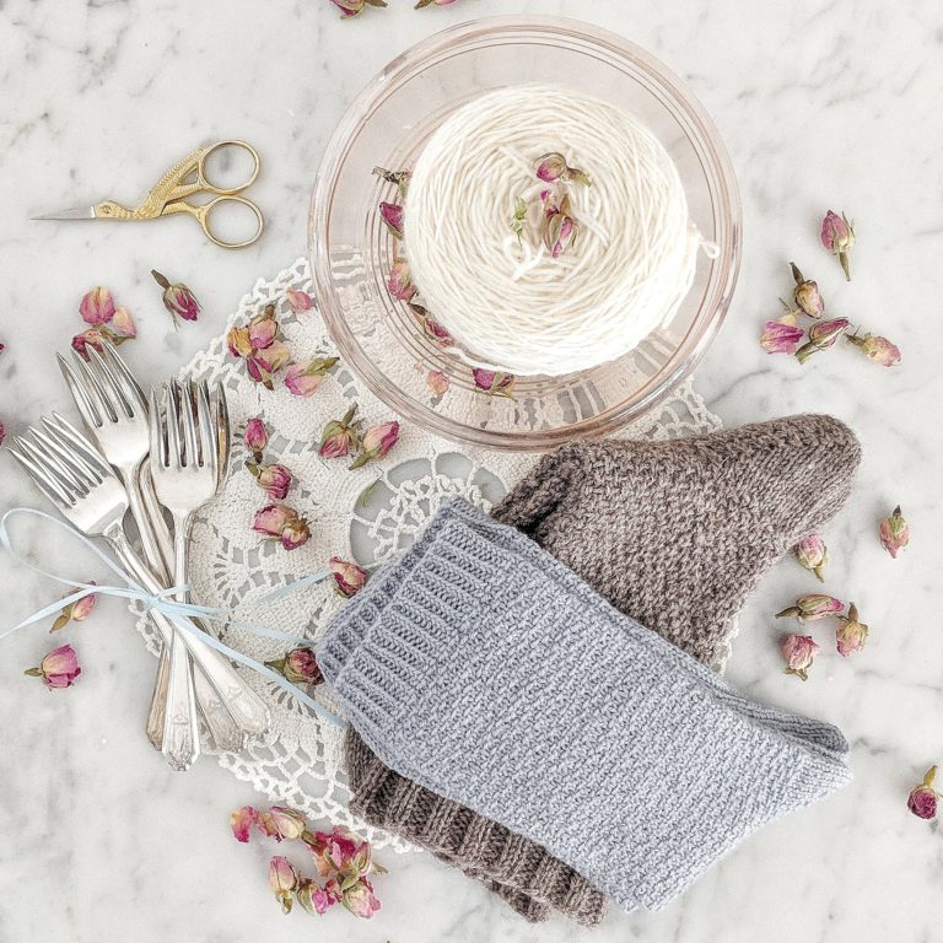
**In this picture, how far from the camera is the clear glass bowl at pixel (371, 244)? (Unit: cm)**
62.1 centimeters

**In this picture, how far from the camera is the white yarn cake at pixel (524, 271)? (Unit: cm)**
55.5 centimeters

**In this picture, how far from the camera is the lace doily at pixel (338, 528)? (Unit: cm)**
65.4 centimeters

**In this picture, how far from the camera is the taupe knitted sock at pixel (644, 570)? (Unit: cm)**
62.5 centimeters

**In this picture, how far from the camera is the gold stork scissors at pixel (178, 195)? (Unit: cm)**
65.4 centimeters

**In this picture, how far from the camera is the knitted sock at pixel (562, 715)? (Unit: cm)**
60.8 centimeters

